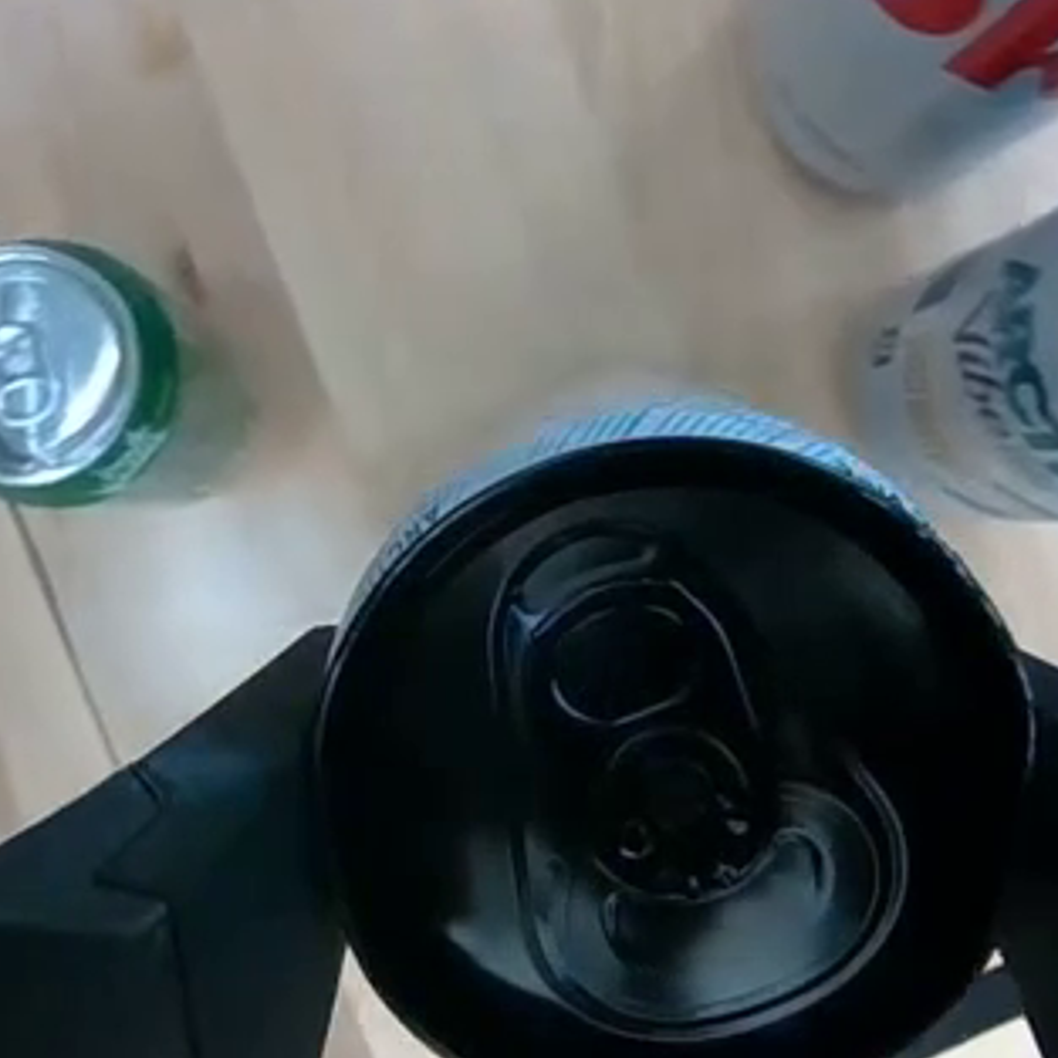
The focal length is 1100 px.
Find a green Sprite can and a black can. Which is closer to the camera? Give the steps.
Green Sprite can: pixel (72, 407), depth ≈ 25.5 cm
Black can: pixel (674, 731), depth ≈ 8.2 cm
Depths: 8.2 < 25.5
Closer to the camera: black can
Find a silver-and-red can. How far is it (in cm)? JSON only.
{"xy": [951, 15], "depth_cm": 16.9}
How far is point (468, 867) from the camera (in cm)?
8.3
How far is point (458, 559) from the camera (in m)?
0.080
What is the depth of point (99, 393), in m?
0.256
